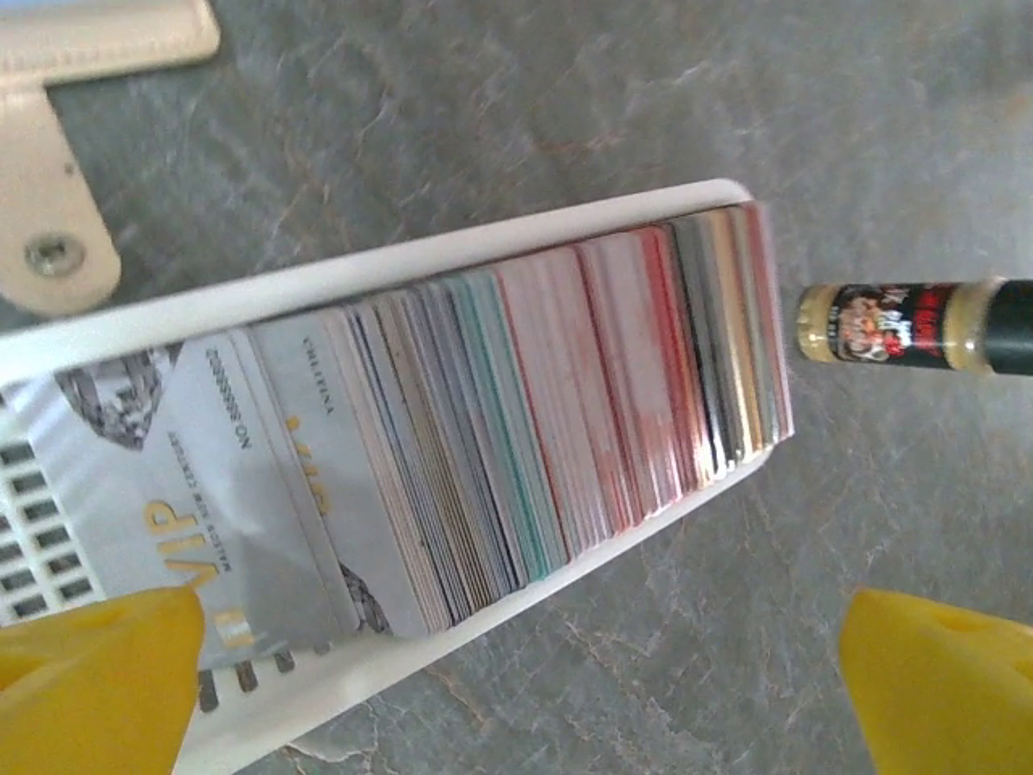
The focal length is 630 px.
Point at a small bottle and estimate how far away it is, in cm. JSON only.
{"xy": [966, 326], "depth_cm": 24.3}
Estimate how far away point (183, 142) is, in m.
0.162
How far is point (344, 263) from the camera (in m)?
0.148
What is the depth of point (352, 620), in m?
0.152
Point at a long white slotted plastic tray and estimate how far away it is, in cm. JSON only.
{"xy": [360, 670], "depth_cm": 15.1}
